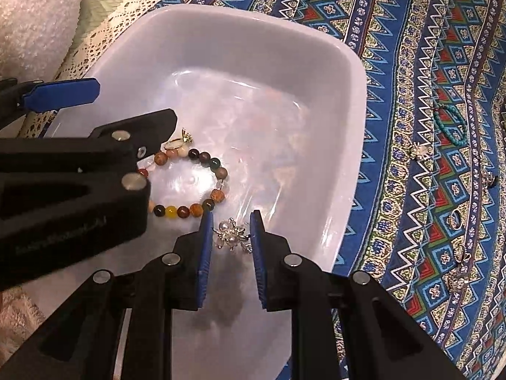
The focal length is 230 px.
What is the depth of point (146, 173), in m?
0.196
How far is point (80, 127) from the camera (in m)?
0.160
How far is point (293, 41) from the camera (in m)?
0.176
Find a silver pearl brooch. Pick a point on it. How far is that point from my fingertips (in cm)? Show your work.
Where the fingertips would meet: at (230, 220), depth ≈ 12.9 cm
Silver pearl brooch: at (231, 234), depth ≈ 17.5 cm
Ahead = object depth - fingertip depth = 17.5 - 12.9 = 4.6 cm
Right of the fingertips ≈ 0.1 cm
Down from the fingertips ≈ 2.5 cm
Straight-line distance = √(ahead² + right² + down²) = √(4.6² + 0.1² + 2.5²) = 5.2 cm
